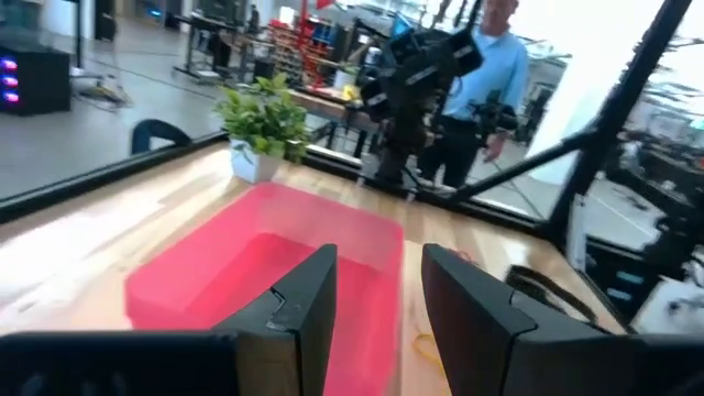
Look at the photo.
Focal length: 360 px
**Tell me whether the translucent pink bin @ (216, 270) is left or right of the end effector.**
Left

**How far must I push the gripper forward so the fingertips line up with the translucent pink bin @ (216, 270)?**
8.8 inches

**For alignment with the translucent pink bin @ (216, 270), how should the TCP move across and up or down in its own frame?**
Left 6.1 inches, then down 5.4 inches

